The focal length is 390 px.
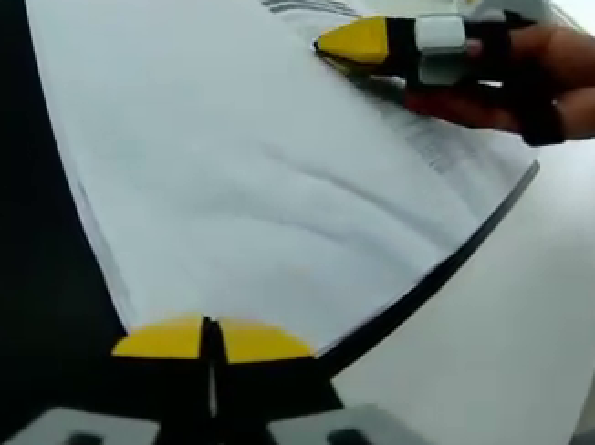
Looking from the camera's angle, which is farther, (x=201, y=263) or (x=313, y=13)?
(x=313, y=13)

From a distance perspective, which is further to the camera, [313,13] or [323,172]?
[313,13]

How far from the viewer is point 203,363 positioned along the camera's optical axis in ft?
0.292

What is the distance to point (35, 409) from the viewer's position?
0.089m

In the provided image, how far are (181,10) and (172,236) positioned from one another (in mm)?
192

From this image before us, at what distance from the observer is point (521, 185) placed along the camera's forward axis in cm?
29.5

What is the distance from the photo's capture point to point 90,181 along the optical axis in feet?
0.456

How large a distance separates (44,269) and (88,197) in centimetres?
3.5

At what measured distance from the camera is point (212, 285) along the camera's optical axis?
13.6 cm

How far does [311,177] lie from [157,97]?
0.290 feet

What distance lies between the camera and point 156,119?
6.75 inches

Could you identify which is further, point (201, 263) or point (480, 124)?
point (480, 124)

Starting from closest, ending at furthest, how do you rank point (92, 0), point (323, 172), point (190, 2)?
1. point (323, 172)
2. point (92, 0)
3. point (190, 2)

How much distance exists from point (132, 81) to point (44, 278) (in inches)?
4.69

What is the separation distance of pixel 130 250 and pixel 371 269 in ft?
0.323

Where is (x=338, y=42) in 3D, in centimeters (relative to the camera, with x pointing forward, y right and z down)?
(22.7, 3.0, -11.2)

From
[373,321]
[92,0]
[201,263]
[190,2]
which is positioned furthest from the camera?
[190,2]

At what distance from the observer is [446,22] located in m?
0.201

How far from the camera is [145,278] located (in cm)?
12.7

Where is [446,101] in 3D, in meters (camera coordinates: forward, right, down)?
(0.240, 0.104, -0.076)

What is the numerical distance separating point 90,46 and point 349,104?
0.165 meters

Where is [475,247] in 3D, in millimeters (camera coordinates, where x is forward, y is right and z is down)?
(220, 110, 20)

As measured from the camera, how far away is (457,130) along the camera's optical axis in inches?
10.75
